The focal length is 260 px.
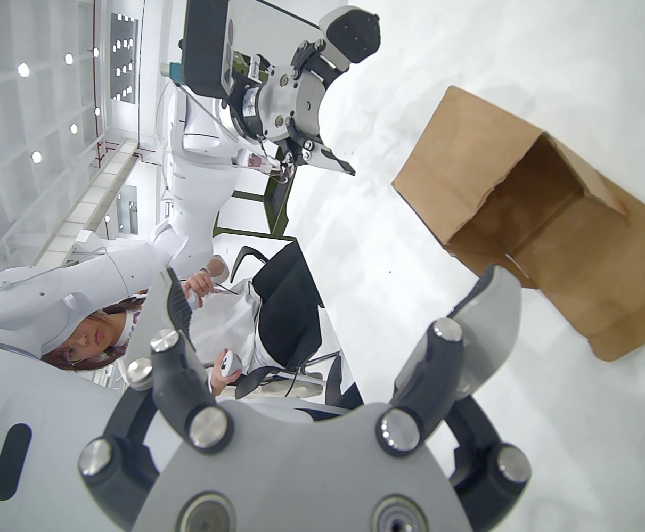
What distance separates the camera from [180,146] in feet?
1.041

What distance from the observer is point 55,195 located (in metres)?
4.192

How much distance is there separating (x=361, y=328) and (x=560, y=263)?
0.262 meters

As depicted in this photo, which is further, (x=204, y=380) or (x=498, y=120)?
(x=498, y=120)

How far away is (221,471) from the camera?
5.3 centimetres

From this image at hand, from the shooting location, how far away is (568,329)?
0.565 feet

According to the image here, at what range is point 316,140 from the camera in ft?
0.817

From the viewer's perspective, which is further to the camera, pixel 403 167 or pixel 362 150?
pixel 362 150

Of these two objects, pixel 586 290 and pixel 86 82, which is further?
pixel 86 82

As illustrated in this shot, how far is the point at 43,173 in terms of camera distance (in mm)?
3918

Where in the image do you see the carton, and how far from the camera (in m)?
(540, 206), 0.180 m

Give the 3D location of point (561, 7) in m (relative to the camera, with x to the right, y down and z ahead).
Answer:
(0.187, -0.198, 0.159)

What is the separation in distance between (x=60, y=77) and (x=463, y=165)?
6779 millimetres

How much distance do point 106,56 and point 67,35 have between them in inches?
31.37

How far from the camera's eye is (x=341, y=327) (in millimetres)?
438

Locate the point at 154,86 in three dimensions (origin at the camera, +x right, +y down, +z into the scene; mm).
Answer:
(-3488, -3716, 4696)

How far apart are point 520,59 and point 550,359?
0.243 metres

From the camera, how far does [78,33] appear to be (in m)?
3.759
